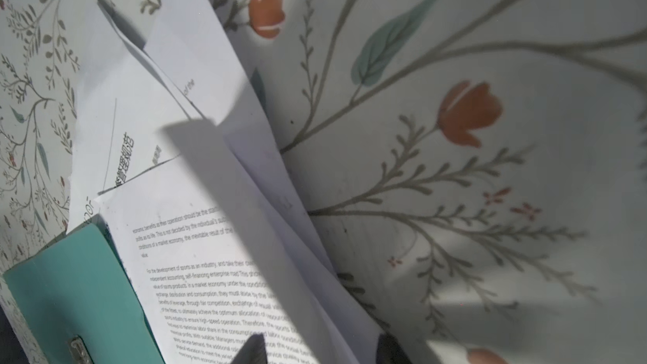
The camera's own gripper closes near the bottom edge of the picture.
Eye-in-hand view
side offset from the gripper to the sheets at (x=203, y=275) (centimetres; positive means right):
-6.5
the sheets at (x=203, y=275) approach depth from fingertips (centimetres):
5.4
